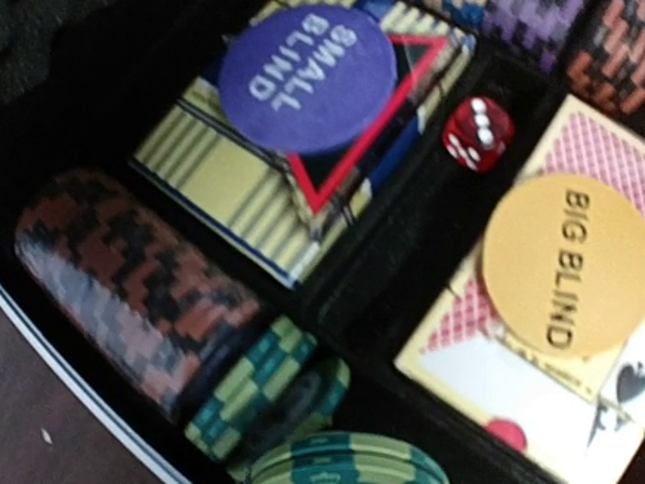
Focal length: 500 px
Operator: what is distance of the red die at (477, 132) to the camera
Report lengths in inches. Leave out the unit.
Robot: 5.3
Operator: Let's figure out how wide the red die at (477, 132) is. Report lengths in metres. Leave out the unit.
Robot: 0.018
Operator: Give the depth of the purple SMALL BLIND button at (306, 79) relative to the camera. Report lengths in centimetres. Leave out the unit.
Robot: 12.1
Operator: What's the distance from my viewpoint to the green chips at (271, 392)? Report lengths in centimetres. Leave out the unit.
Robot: 10.2
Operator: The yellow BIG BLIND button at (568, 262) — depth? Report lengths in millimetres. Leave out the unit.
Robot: 113
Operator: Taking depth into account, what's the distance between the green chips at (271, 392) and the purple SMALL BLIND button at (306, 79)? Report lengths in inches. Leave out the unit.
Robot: 3.0
